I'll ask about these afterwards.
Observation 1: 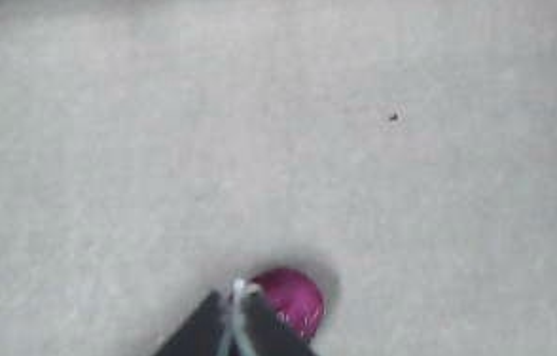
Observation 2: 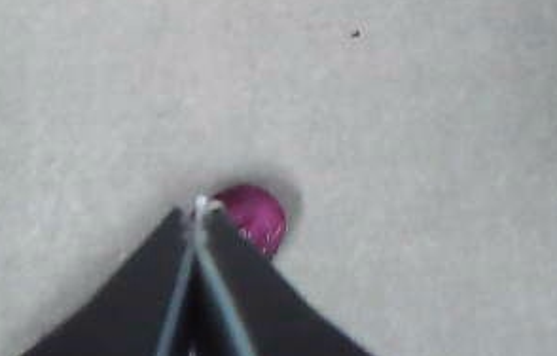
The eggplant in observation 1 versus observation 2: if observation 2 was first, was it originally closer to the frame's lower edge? no
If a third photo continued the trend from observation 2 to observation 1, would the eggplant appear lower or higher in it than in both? lower
